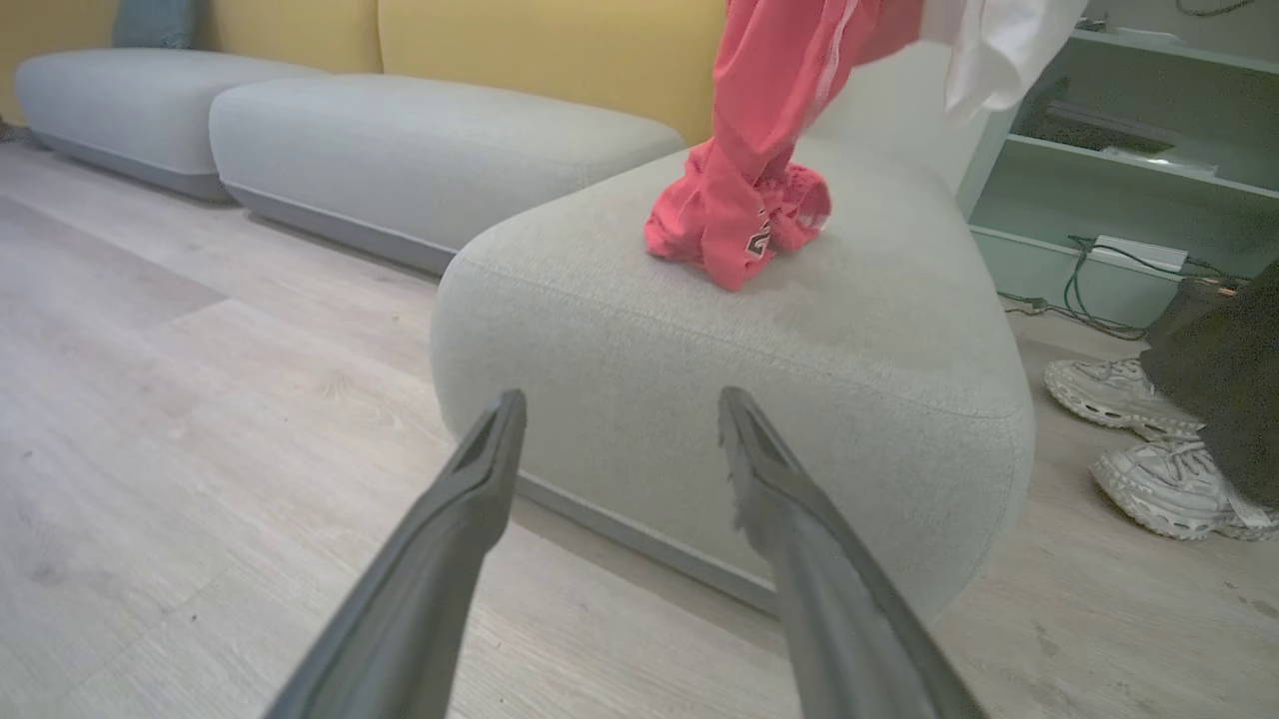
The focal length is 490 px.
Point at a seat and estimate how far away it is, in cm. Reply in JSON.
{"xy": [799, 341], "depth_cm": 39.7}
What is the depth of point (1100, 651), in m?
0.56
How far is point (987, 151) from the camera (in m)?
1.37
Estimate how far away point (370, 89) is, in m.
1.28
